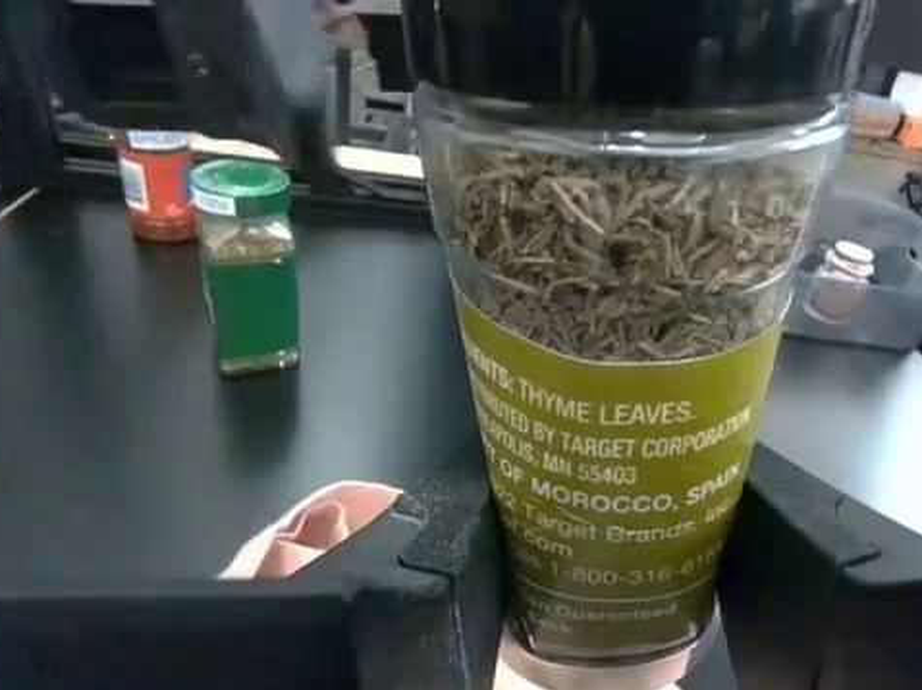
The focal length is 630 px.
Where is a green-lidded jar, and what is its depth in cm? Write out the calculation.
Location: (251, 261)
Edges: (236, 160), (261, 370)
Apparent size = √((261 - 236)² + (370 - 160)²) = 211 px
Real size ≈ 11.3 cm
Depth = focal length · real size / apparent size = 630 · 11.3 / 211 = 33.7 cm
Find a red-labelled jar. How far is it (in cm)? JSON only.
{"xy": [159, 178], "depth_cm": 42.0}
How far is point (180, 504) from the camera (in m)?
0.271
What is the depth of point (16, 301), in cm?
36.4
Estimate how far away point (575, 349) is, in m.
0.062
